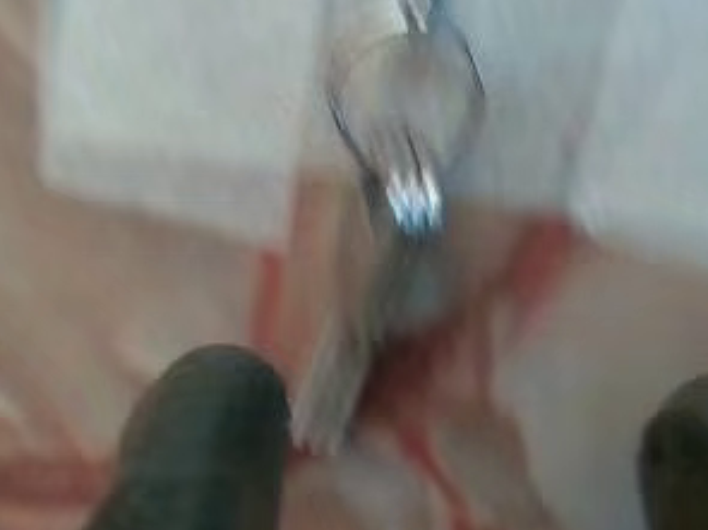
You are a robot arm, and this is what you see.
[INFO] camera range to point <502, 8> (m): 0.108
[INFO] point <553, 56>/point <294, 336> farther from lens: point <294, 336>
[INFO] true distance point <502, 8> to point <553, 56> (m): 0.008
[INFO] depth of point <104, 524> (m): 0.072
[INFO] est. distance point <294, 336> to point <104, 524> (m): 0.060
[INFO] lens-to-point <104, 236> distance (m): 0.129
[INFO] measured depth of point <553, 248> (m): 0.118
